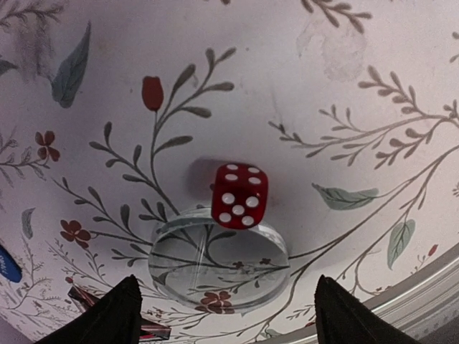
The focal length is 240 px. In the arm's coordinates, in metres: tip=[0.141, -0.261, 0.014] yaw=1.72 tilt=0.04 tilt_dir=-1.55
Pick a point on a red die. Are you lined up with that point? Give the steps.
Red die: at (239, 197)
Where the gripper would land: (228, 281)
Error right in the image ≈ 0.003 m
Error up in the image ≈ 0.050 m
Image right, in the arm's axes = (cos(yaw), sin(yaw)) = (cos(1.72), sin(1.72)) = (-0.149, 0.989)
Image up, in the arm's axes = (-sin(yaw), cos(yaw)) = (-0.989, -0.149)
Move = error right · image right + error up · image up = 0.003 · (-0.149, 0.989) + 0.050 · (-0.989, -0.149) = (-0.050, -0.004) m
Goal = tip + move = (0.141, -0.261) + (-0.050, -0.004) = (0.091, -0.265) m
Length of the move = √((-0.050)² + (-0.004)²) = 0.050 m
Lined up (within 0.02 m)? 0.050 ≥ 0.02, so no
